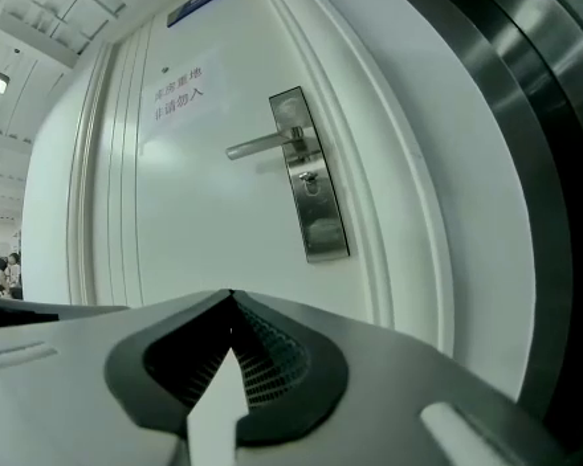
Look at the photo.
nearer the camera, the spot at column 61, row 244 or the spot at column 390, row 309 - the spot at column 390, row 309
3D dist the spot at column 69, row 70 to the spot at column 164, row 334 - 2.358 m
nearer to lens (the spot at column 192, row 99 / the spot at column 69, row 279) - the spot at column 192, row 99
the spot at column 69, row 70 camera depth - 0.657 m
